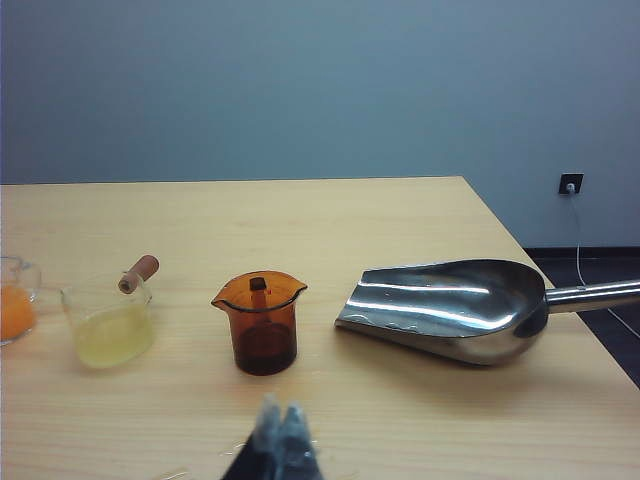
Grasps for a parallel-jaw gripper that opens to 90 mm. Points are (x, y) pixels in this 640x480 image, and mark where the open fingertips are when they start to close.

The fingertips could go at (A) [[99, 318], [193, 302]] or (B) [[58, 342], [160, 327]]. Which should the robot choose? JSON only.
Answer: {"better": "B", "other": "finger_hits_object"}

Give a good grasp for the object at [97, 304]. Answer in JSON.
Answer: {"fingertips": [[61, 317], [166, 303]]}

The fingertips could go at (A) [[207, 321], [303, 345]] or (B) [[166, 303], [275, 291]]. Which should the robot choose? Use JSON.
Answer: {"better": "A", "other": "slips"}

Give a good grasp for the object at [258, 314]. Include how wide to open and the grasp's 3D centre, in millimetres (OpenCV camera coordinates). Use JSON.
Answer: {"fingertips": [[203, 328], [319, 313]], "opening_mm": 90, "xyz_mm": [-49, 64, 354]}

